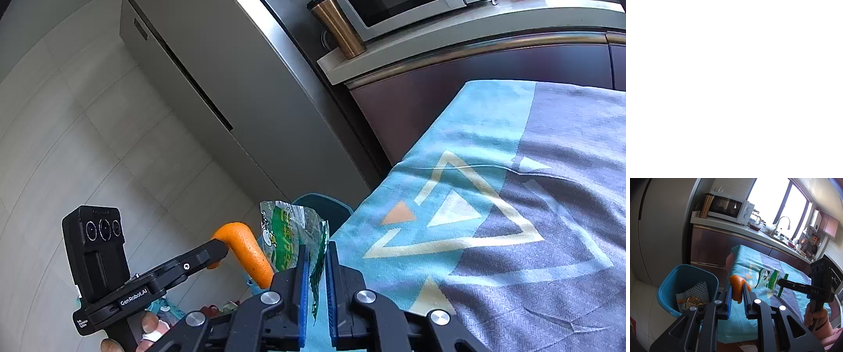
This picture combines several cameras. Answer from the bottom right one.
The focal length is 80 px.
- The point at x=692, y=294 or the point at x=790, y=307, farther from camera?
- The point at x=692, y=294 is farther.
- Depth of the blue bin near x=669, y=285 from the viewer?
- The blue bin near x=669, y=285 sits about 21.7 cm away.
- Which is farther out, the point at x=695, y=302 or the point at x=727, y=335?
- The point at x=695, y=302, by depth.
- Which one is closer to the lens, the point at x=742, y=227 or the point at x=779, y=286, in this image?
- The point at x=779, y=286 is nearer.
